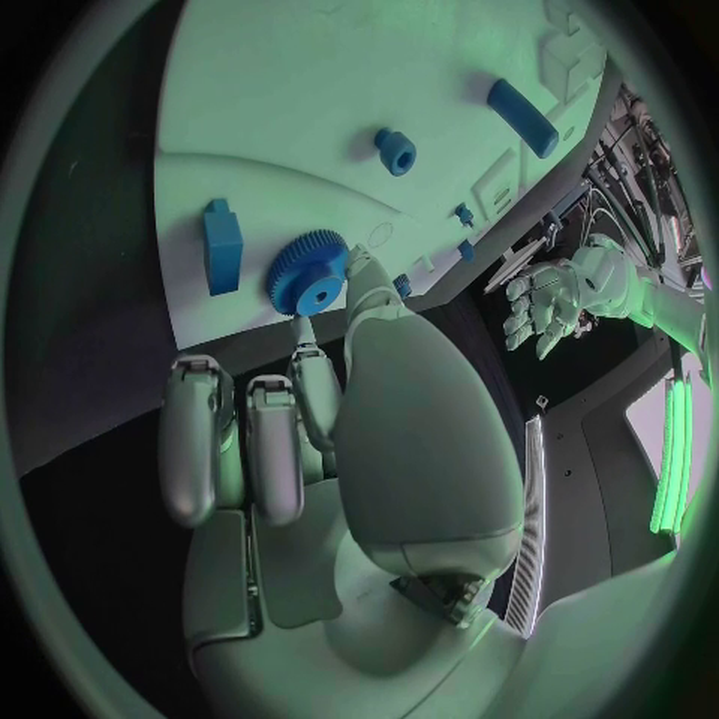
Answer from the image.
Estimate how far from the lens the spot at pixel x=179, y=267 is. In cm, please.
7.1
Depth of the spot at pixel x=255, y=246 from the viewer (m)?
0.094
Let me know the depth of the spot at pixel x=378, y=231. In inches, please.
5.6
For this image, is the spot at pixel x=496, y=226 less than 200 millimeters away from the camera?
No
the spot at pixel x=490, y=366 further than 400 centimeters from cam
No
